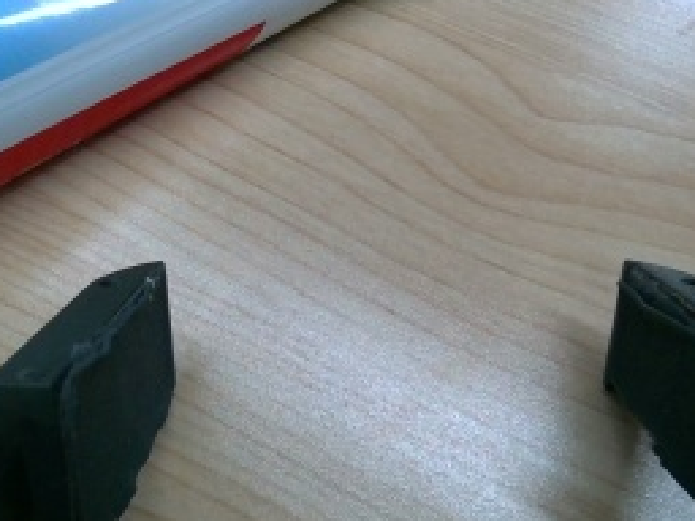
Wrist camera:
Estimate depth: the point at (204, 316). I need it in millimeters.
110mm
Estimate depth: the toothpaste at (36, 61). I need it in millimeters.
107mm
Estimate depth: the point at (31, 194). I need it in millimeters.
124mm
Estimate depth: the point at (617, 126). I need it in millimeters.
133mm
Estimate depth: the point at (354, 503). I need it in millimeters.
94mm
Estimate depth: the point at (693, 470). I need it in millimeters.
69mm
